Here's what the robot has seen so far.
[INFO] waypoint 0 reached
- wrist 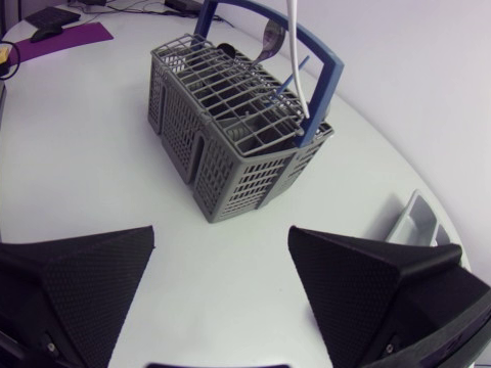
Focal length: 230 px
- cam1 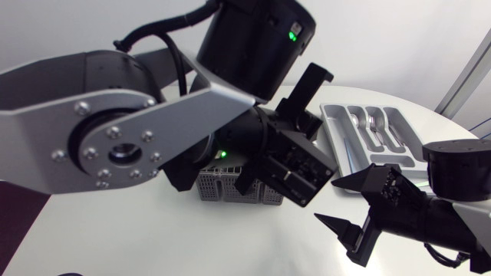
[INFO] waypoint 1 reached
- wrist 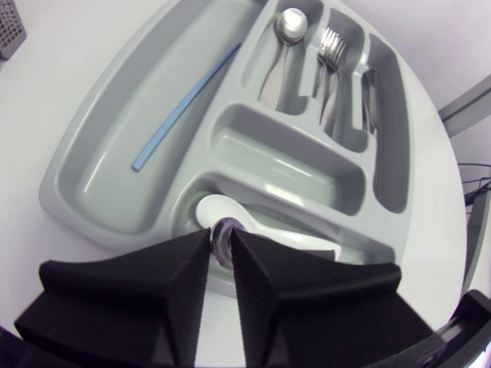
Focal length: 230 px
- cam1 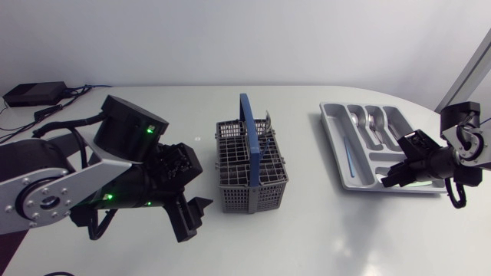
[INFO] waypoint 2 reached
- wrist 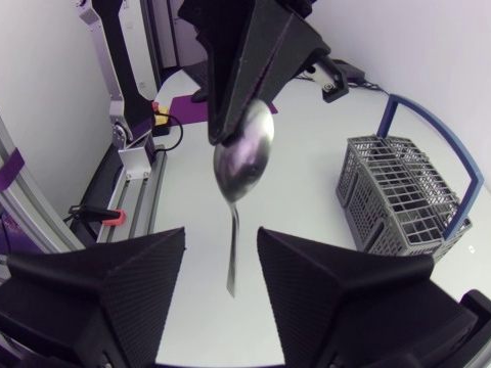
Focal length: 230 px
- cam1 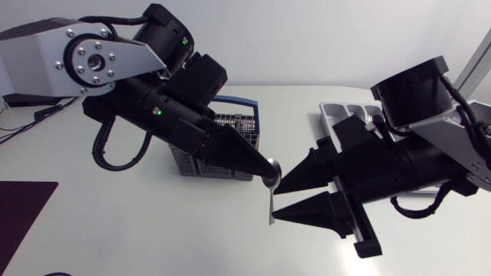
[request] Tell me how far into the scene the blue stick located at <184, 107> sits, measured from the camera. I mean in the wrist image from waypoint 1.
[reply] 7.1 in.
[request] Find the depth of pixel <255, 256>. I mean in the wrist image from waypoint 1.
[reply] 2.5 in.
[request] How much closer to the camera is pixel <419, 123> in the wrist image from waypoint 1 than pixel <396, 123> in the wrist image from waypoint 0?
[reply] 11.2 in.
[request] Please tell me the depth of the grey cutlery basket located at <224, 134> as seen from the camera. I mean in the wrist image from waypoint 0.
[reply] 7.5 in.
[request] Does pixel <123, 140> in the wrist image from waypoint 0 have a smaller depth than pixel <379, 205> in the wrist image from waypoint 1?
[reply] No.
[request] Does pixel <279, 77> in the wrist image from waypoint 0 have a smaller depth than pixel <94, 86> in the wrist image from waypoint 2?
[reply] Yes.
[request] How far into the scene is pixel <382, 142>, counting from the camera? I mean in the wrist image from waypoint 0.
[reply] 23.5 in.
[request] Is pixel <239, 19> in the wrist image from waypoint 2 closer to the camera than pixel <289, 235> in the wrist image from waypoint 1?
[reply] Yes.
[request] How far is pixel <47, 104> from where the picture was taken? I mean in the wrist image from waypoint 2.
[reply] 43.2 in.
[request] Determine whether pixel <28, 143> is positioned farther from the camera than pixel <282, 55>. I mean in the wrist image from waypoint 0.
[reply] No.
